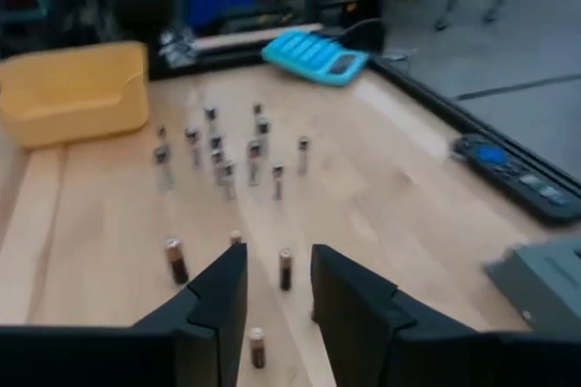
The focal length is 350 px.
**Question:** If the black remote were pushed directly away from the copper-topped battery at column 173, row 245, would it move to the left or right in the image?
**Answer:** right

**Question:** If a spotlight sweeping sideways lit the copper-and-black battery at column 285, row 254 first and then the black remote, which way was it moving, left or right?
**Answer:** right

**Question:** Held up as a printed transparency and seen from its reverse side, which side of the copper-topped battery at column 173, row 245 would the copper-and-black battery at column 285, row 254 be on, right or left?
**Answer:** left

